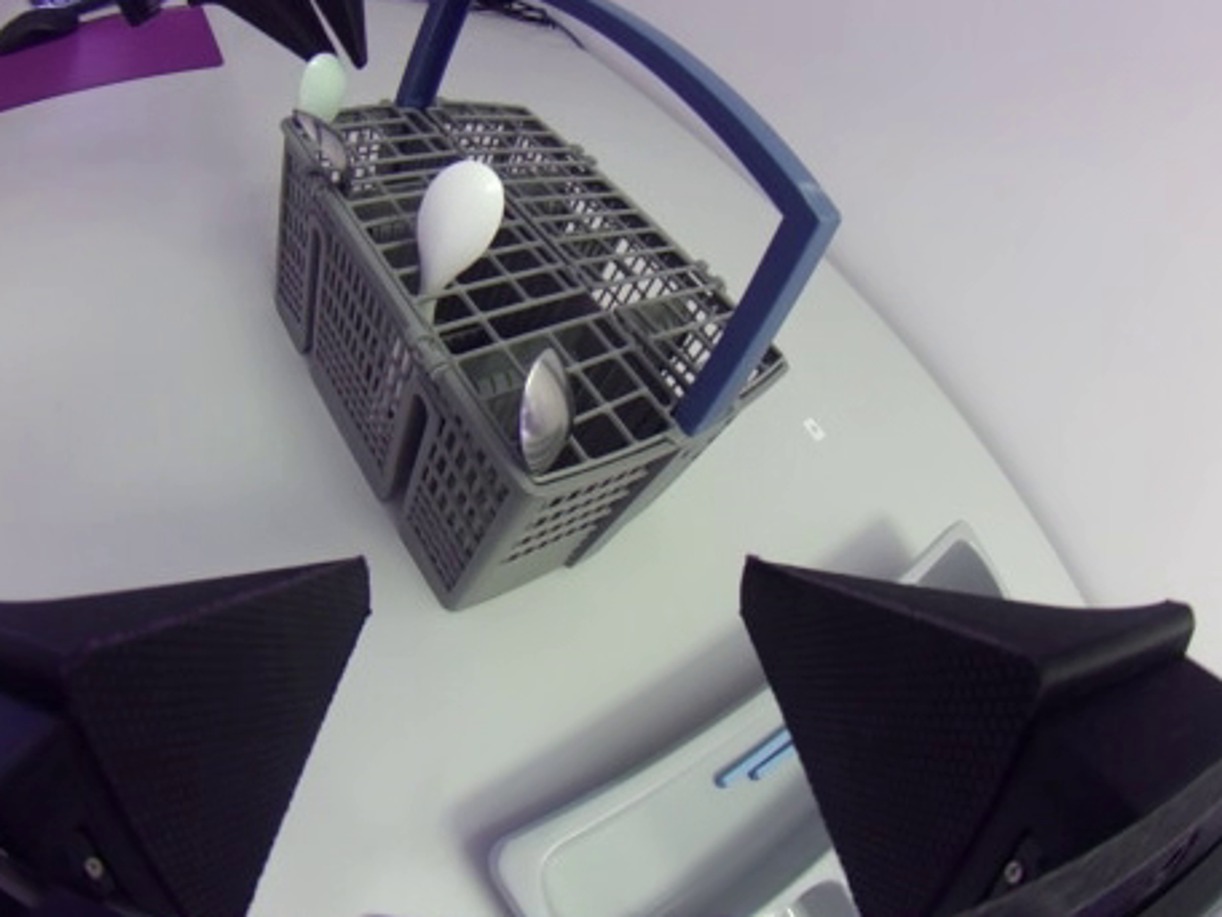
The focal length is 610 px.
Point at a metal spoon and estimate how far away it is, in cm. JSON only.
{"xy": [542, 406], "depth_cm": 15.8}
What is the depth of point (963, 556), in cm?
33.9
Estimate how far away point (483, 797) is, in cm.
21.2
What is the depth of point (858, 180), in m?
0.600
